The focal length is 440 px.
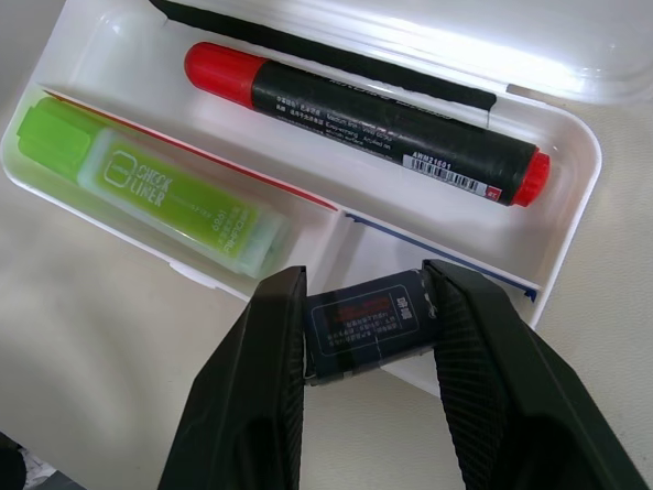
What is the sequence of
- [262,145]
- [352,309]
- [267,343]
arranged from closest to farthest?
[267,343] < [352,309] < [262,145]

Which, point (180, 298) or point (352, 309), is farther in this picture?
point (180, 298)

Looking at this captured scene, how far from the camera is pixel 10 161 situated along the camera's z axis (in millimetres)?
162

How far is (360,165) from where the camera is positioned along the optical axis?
0.489ft

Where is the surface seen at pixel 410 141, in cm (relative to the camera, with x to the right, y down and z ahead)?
(2.5, -3.1, 13.1)

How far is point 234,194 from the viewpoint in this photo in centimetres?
14.3

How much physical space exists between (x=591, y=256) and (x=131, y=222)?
15.4 cm

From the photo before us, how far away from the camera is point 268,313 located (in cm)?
7.6

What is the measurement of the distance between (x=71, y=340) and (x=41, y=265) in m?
0.036

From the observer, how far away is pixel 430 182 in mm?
142

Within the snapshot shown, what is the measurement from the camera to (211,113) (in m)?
0.165

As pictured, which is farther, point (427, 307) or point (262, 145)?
point (262, 145)

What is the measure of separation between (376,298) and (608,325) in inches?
3.28

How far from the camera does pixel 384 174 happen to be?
0.481ft

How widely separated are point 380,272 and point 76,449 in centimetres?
13.8

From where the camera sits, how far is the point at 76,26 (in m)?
0.169

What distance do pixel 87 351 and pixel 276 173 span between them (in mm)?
106

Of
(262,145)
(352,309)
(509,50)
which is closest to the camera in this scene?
(352,309)

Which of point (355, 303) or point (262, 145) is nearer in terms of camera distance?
point (355, 303)

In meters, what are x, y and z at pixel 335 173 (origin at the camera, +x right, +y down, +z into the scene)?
(0.003, -0.025, 0.151)

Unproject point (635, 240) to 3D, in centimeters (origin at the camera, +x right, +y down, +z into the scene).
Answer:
(9.4, -0.1, 12.9)

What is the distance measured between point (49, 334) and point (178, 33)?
0.135 metres

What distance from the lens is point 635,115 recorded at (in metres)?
0.131
